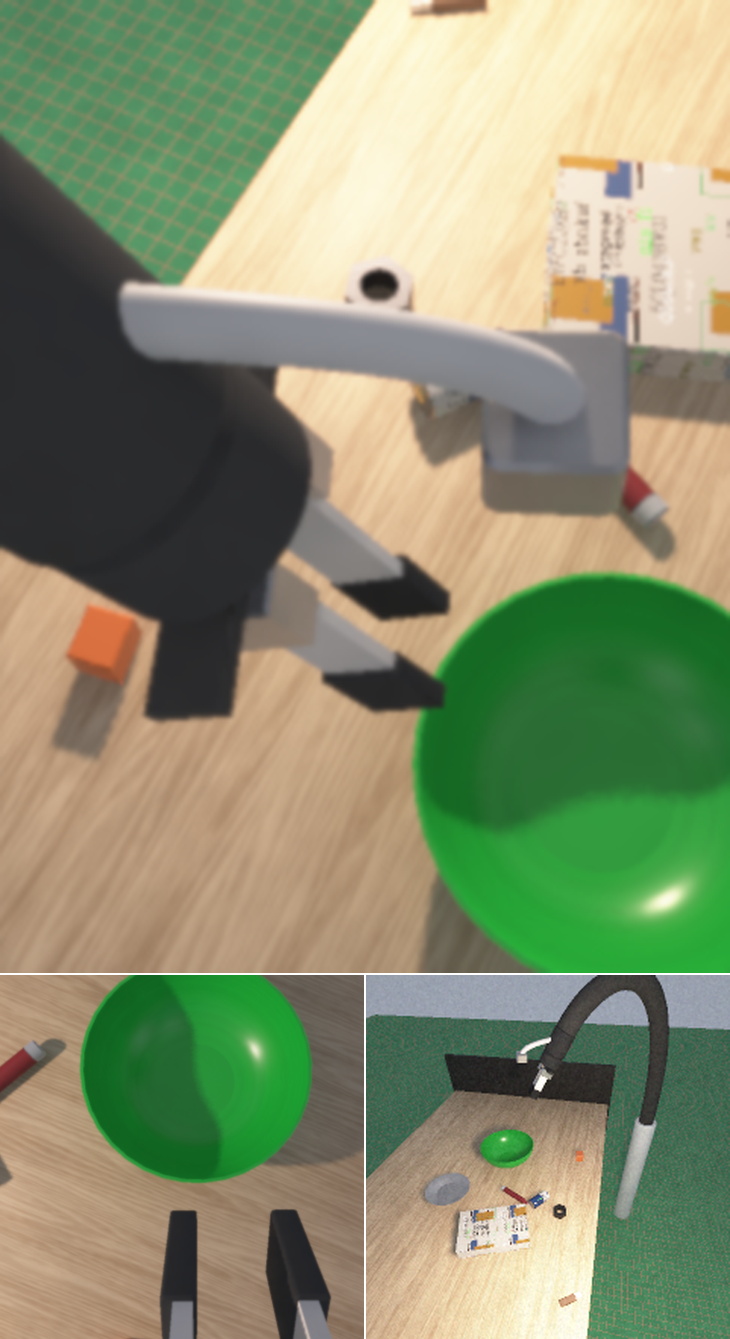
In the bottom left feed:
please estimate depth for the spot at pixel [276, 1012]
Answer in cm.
Depth: 32.4 centimeters.
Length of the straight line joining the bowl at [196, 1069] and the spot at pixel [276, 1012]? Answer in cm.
Close to 9.5 centimeters.
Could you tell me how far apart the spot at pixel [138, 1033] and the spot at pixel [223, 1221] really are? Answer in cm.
The distance is about 20.2 centimeters.
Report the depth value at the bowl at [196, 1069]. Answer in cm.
I'd estimate 37.0 centimeters.
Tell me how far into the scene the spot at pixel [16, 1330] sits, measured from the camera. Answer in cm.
It's about 37.5 centimeters away.
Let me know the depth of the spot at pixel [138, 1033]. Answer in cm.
About 35.5 centimeters from the camera.
